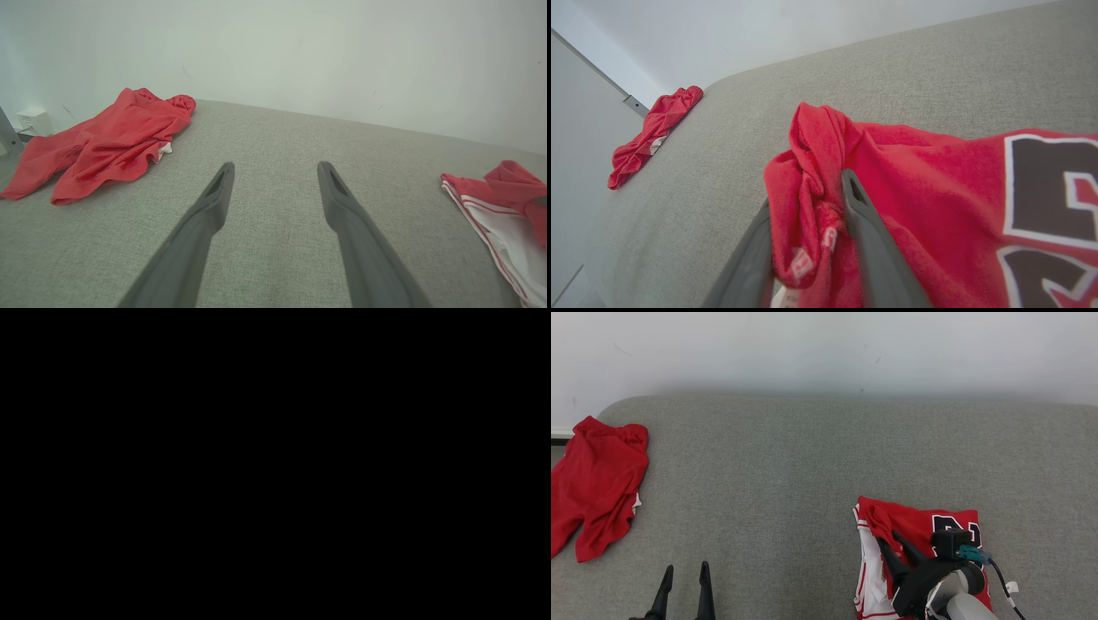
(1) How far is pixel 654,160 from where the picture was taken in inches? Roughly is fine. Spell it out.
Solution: Fourteen inches.
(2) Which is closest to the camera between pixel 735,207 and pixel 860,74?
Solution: Pixel 735,207.
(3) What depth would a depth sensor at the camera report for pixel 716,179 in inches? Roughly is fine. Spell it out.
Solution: Nine inches.
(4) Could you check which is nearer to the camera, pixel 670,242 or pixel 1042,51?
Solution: Pixel 1042,51.
